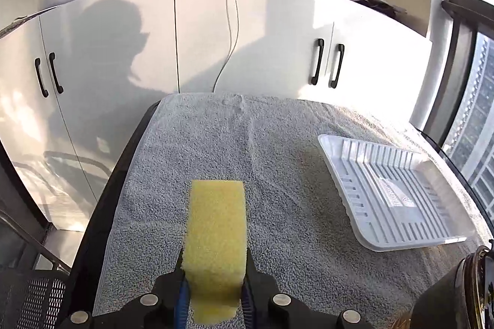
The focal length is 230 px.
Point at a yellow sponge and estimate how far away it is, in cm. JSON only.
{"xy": [216, 235], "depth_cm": 9.9}
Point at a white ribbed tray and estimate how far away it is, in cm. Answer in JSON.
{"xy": [392, 190], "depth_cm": 26.9}
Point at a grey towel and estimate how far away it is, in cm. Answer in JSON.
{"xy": [276, 153], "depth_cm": 31.8}
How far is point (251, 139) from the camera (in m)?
0.34
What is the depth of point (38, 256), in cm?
92.3
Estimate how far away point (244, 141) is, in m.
0.34
